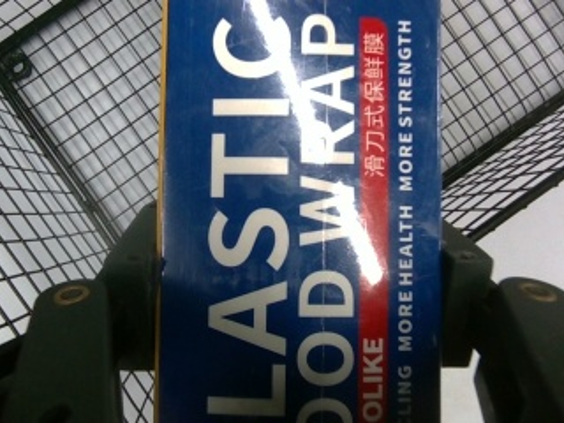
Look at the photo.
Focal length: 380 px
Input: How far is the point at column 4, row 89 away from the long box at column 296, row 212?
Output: The real-world distance between the point at column 4, row 89 and the long box at column 296, row 212 is approximately 8.7 inches.
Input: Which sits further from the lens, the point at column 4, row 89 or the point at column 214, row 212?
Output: Between the point at column 214, row 212 and the point at column 4, row 89, the more distant from the lens is the point at column 4, row 89.
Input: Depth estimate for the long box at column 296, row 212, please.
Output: From the lens, the long box at column 296, row 212 is about 2.9 inches away.
